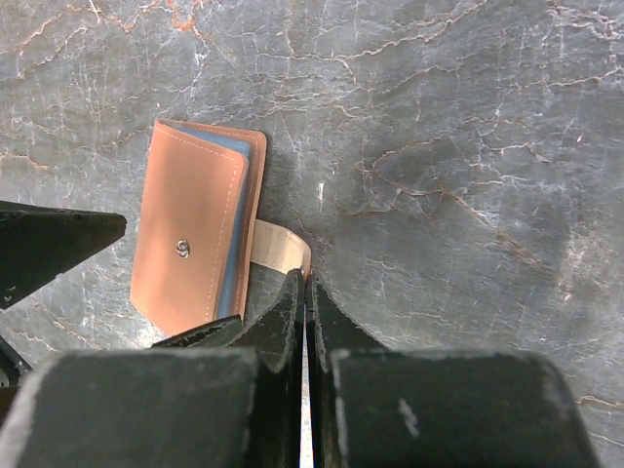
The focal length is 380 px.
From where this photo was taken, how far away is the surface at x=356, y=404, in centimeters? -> 3.1 cm
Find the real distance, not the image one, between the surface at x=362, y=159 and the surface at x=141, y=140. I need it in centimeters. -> 14.2 cm
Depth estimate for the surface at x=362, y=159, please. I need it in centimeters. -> 15.8 cm
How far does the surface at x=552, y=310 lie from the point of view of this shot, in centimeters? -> 12.9 cm
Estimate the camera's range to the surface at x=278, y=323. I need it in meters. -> 0.094 m
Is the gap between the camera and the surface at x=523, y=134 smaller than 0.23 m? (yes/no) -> yes
